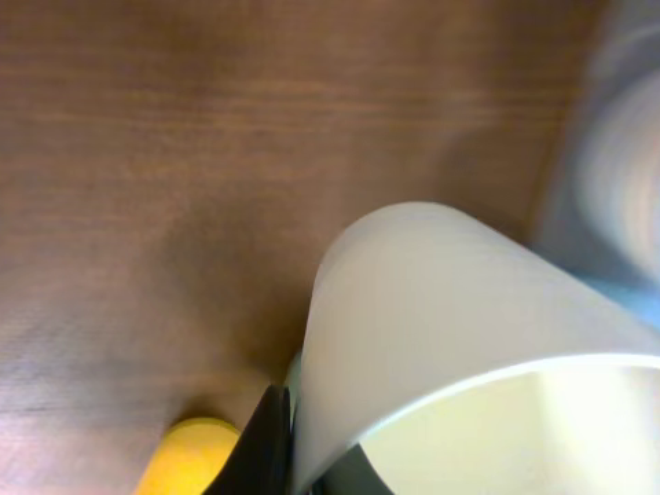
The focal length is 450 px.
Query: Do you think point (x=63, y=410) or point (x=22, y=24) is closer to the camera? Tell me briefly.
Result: Looks like point (x=22, y=24).
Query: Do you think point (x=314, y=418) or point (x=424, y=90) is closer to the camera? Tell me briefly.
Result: Looks like point (x=314, y=418).
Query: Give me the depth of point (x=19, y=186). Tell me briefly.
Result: About 21.2 cm from the camera.
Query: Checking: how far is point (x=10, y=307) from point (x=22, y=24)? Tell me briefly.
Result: About 14.3 cm, straight-line.
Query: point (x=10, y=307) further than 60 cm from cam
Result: No.
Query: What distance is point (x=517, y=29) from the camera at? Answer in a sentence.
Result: It's about 22.2 cm away.
